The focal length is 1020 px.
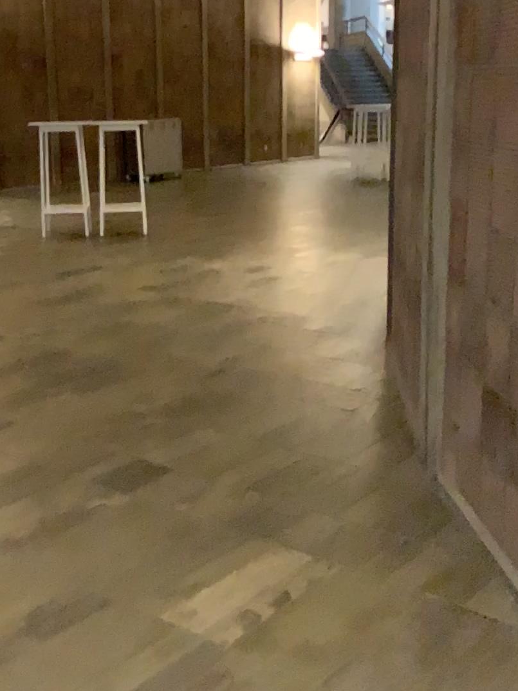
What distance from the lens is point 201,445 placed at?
14.2ft

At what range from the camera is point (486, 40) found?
3240mm

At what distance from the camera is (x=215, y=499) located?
12.5 ft

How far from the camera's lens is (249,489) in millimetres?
3903

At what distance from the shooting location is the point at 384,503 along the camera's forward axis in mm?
3795

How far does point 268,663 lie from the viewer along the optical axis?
2.77 metres

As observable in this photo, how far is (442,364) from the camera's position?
12.8 feet

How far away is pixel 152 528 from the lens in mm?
3575

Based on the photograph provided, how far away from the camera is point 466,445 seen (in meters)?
3.59

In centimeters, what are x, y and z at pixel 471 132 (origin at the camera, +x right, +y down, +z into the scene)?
(71, -72, 344)
